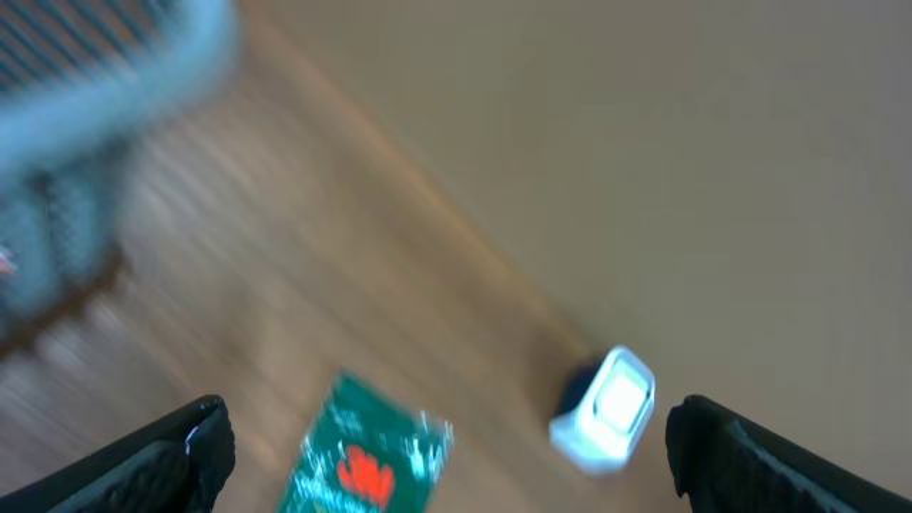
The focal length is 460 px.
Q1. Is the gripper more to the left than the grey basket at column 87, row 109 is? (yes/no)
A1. no

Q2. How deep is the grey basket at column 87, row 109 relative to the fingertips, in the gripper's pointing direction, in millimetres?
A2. 105

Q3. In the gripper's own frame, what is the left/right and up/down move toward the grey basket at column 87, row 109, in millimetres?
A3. 137 to the left and 47 up

